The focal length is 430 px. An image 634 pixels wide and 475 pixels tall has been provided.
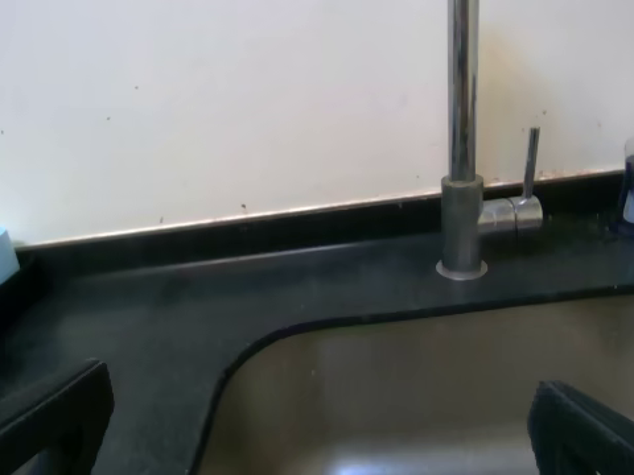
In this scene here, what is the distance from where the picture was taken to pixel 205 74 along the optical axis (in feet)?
1.508

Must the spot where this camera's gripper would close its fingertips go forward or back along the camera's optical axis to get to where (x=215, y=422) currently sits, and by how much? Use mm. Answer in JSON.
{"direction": "forward", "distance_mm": 218}

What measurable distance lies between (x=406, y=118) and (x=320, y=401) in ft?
1.018

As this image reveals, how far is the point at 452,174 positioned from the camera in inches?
15.37

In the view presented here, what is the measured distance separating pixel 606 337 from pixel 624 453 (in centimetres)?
39.3

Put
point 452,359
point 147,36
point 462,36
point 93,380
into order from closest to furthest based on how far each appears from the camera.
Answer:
point 93,380 < point 462,36 < point 452,359 < point 147,36

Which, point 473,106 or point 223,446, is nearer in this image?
point 223,446

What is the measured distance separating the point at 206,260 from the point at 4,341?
0.221 meters

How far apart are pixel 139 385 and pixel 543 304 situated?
357 mm

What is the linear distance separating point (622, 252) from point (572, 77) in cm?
19.0

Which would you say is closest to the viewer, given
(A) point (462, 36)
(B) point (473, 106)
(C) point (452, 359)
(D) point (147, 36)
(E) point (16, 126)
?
(A) point (462, 36)

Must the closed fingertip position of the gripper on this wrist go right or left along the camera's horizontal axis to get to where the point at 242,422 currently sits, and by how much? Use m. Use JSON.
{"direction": "left", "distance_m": 0.063}

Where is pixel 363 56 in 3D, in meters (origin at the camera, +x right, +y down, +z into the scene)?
(0.049, -0.189, 0.449)

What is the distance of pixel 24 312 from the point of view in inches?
19.29

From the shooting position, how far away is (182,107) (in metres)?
0.473

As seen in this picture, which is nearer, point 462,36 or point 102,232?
point 462,36

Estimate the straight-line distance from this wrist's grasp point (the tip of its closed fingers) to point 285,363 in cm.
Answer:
30.9

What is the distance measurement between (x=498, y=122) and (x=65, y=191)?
1.656ft

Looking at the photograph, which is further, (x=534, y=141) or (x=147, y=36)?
(x=147, y=36)

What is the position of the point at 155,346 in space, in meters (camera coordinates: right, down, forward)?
(-0.152, 0.102, 0.405)

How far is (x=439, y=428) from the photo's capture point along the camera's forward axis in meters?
0.437

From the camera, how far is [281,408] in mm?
398

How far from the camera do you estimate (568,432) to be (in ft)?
0.273

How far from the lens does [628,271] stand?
0.394 m

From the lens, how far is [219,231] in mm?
517

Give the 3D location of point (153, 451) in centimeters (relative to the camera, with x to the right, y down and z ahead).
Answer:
(-11.2, 14.7, 29.3)

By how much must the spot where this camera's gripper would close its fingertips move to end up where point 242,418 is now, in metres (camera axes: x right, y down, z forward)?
(-0.063, 0.116, 0.261)
